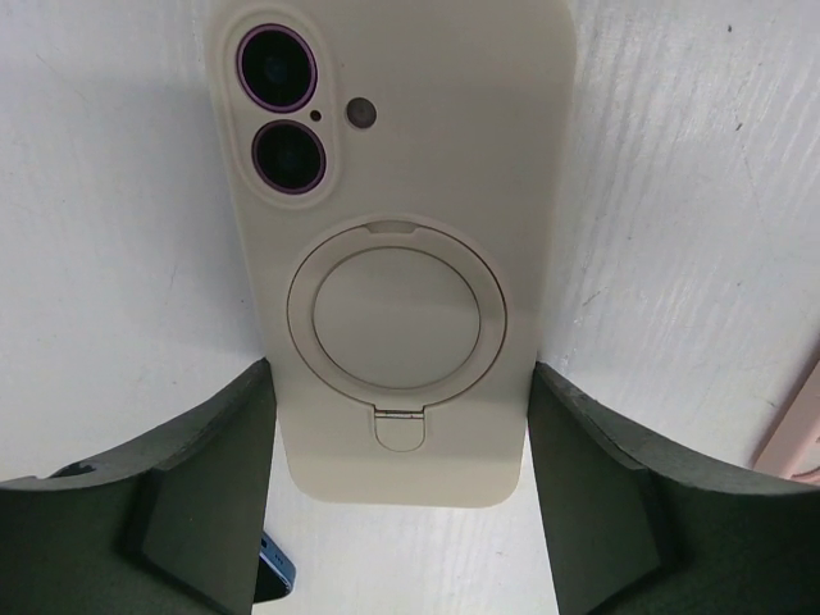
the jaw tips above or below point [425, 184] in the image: Below.
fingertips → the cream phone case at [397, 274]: 0.04 metres.
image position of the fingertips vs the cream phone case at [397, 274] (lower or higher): Lower.
